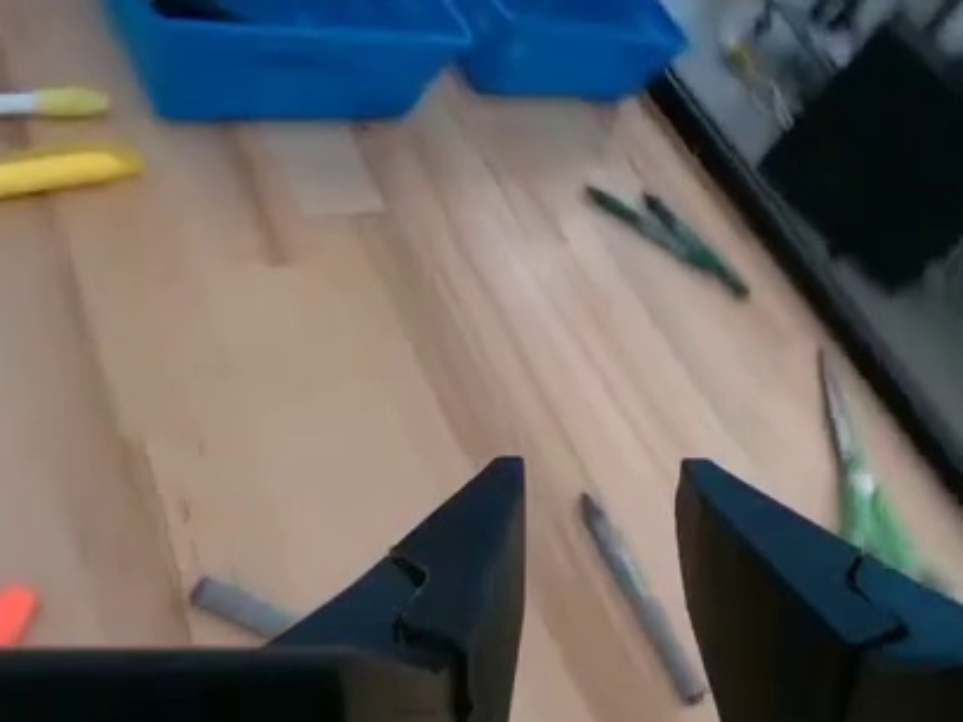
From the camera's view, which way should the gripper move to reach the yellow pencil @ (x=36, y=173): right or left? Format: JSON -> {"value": "left"}
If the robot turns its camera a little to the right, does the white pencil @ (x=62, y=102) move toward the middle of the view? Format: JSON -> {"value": "no"}
